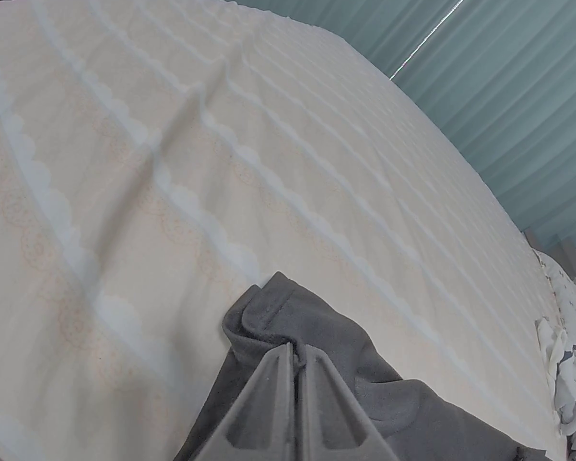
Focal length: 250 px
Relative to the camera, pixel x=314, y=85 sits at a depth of 0.39 m.
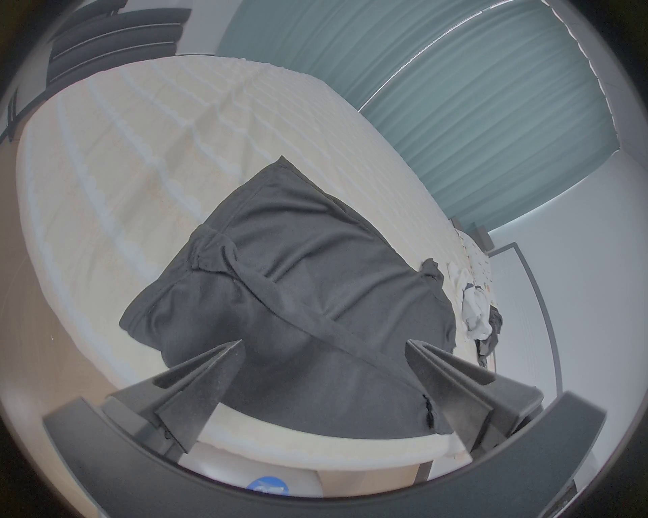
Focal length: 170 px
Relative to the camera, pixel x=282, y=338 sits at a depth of 0.15 m.
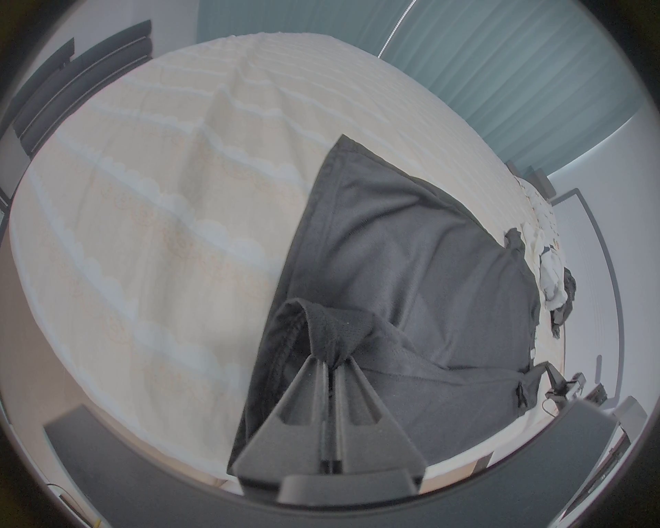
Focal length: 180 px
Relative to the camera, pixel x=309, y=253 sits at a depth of 0.12 m.
